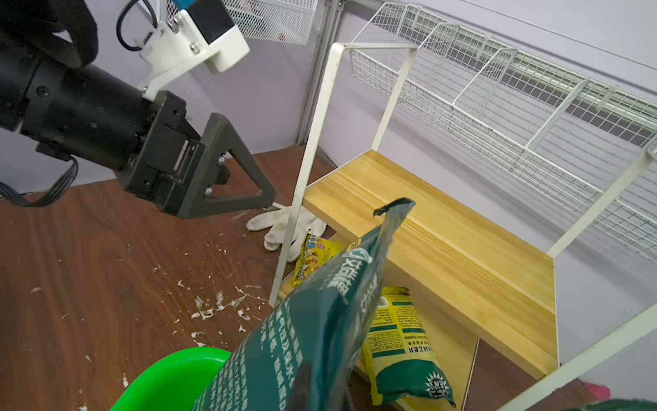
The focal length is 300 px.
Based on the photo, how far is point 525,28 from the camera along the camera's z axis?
0.521m

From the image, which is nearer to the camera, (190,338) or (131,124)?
(131,124)

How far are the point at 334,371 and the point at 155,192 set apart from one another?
0.516 feet

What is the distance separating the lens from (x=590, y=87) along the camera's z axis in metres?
0.458

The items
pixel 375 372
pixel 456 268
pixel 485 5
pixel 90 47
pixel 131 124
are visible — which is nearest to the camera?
pixel 90 47

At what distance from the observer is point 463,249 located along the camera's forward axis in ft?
1.188

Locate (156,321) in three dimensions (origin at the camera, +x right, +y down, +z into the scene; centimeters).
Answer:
(-23.4, 14.6, 38.6)

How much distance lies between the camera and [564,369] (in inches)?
9.81

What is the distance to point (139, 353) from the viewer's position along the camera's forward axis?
0.352 m

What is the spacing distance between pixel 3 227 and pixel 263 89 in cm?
54.2

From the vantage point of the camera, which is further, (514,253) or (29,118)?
(514,253)

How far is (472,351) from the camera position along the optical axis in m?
0.483

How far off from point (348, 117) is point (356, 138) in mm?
53

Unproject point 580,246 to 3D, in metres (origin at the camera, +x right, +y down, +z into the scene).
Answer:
(0.437, 0.068, 0.538)

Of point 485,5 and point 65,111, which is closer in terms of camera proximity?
point 65,111

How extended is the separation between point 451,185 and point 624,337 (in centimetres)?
45.4

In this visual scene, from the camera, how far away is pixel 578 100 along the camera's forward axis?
1.571 feet

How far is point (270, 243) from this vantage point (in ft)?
1.776

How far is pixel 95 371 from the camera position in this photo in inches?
12.75

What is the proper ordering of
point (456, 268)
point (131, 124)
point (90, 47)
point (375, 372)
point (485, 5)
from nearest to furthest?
point (90, 47) < point (131, 124) < point (456, 268) < point (375, 372) < point (485, 5)

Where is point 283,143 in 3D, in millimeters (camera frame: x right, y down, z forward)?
(-137, -173, 887)

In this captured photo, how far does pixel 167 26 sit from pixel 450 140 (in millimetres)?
571

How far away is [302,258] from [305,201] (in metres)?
0.166
